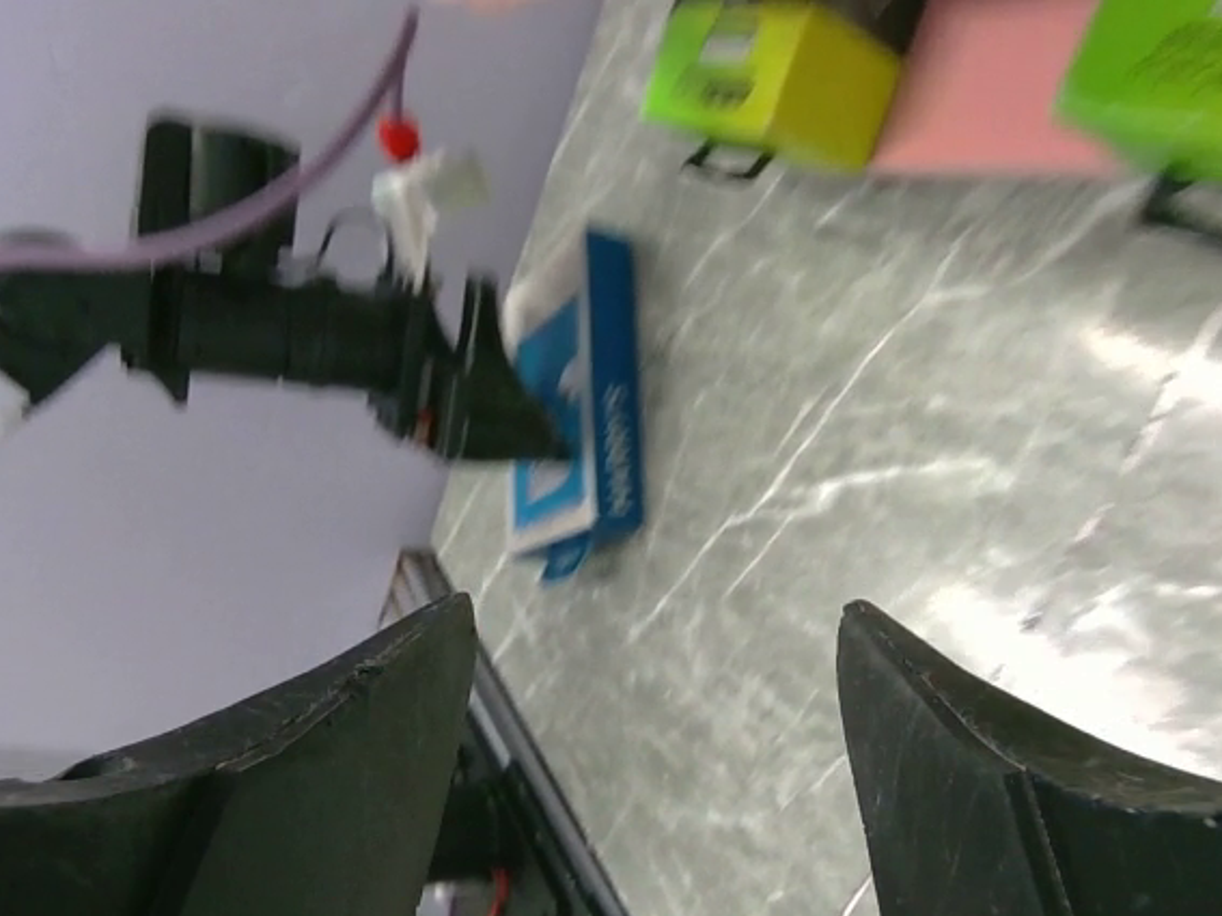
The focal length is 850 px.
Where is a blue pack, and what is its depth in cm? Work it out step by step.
Position in the image: (570, 313)
Edges: (573, 242), (579, 568)
Size in pixels = sqrt((579 - 573)**2 + (568 - 242)**2) = 326 px
True size ~ 20.3 cm
Distance = focal length * true size / size in pixels = 850 * 20.3 / 326 = 52.9 cm
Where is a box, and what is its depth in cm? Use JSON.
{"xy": [789, 80], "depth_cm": 31.3}
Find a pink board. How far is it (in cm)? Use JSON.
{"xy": [992, 59], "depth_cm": 30.6}
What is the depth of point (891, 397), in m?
0.360
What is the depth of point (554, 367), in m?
0.532
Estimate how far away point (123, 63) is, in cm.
52.0
